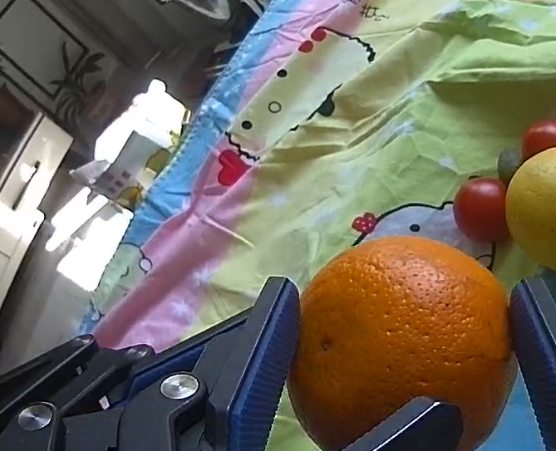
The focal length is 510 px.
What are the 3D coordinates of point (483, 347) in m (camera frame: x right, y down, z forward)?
(0.045, 0.029, 0.107)

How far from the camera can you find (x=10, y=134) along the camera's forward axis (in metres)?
2.03

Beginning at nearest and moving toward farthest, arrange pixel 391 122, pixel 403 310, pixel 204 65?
1. pixel 403 310
2. pixel 391 122
3. pixel 204 65

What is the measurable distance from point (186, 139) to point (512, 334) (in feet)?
1.54

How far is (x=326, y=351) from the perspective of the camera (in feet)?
0.39

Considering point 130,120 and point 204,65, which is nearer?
point 130,120

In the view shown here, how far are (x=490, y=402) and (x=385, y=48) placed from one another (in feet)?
1.11

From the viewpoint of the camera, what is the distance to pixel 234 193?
1.311ft

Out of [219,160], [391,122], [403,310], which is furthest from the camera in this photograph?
[219,160]

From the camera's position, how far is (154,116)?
3.491ft

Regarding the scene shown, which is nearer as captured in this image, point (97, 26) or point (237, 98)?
point (237, 98)

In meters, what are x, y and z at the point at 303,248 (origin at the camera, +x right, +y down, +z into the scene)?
(0.016, 0.014, 0.316)

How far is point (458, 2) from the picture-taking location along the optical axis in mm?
318

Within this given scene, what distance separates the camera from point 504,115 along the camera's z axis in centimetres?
25.6

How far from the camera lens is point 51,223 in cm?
211.2

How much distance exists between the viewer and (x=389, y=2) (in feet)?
1.38

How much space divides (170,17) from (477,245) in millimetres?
1904

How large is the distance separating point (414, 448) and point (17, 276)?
225.5 centimetres

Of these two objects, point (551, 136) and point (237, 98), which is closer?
point (551, 136)

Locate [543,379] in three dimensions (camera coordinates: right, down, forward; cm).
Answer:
(4.9, 3.1, 8.6)

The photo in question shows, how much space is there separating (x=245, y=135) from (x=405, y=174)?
0.661 feet

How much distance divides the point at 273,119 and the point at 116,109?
1908 millimetres

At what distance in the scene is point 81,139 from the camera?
2171mm
